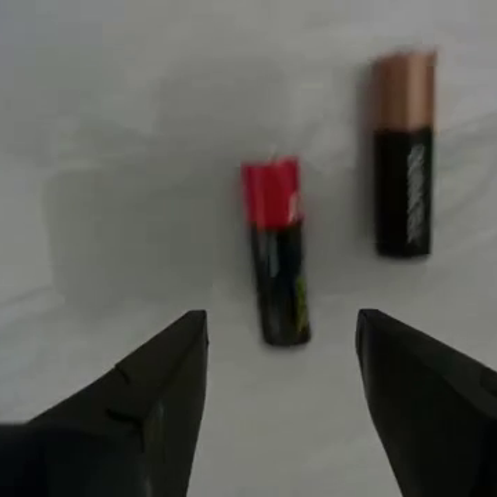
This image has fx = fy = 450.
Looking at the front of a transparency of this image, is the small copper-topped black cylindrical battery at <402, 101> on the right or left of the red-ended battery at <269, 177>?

right

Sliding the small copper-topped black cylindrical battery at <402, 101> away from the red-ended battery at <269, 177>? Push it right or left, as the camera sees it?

right

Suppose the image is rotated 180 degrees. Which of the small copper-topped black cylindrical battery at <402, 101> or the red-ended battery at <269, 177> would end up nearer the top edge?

the red-ended battery

